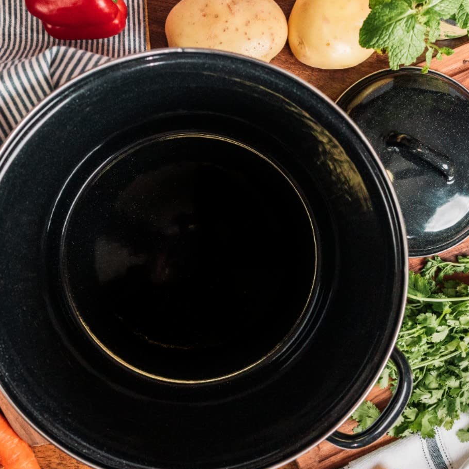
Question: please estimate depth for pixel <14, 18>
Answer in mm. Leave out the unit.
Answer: 647

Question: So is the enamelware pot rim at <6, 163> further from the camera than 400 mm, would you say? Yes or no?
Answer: Yes

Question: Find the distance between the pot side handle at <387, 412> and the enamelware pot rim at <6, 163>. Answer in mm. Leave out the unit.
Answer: 339

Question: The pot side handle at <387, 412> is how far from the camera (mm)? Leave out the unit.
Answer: 607

